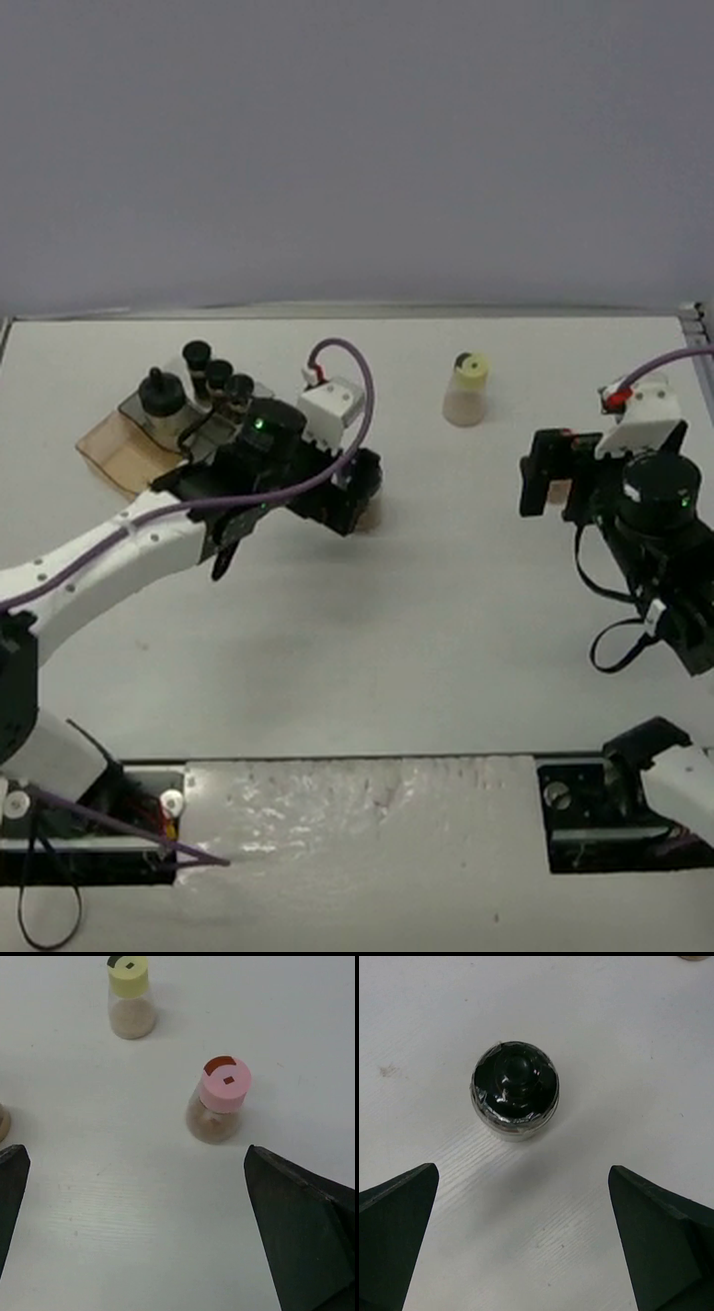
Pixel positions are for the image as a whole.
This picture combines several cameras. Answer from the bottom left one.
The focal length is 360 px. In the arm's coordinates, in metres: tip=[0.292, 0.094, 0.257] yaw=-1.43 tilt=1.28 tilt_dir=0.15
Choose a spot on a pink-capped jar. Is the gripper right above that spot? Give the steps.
Pink-capped jar: at (219, 1099)
Where the gripper would land: (148, 1221)
Offset right in the picture ≈ 0.069 m
Offset up in the picture ≈ 0.096 m
Picture right, in the arm's axes = (cos(yaw), sin(yaw)) = (cos(-1.43), sin(-1.43)) = (0.140, -0.990)
Picture up, in the arm's axes = (-sin(yaw), cos(yaw)) = (0.990, 0.140)
Move = offset right × picture right + offset up × picture up = 0.069 × (0.140, -0.990) + 0.096 × (0.990, 0.140) = (0.105, -0.055) m
New position = tip + move = (0.292, 0.094) + (0.105, -0.055) = (0.397, 0.039) m
Distance to move = √(0.105² + (-0.055)²) = 0.119 m
Lined up (within 0.02 m)? 0.119 ≥ 0.02, so no
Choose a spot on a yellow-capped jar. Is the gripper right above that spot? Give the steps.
Yellow-capped jar: at (130, 993)
Where the gripper would land: (148, 1221)
Offset right in the picture ≈ -0.016 m
Offset up in the picture ≈ 0.239 m
Picture right, in the arm's axes = (cos(yaw), sin(yaw)) = (cos(-1.43), sin(-1.43)) = (0.140, -0.990)
Picture up, in the arm's axes = (-sin(yaw), cos(yaw)) = (0.990, 0.140)
Move = offset right × picture right + offset up × picture up = -0.016 × (0.140, -0.990) + 0.239 × (0.990, 0.140) = (0.234, 0.049) m
New position = tip + move = (0.292, 0.094) + (0.234, 0.049) = (0.526, 0.143) m
Distance to move = √(0.234² + 0.049²) = 0.239 m
Lined up (within 0.02 m)? 0.239 ≥ 0.02, so no
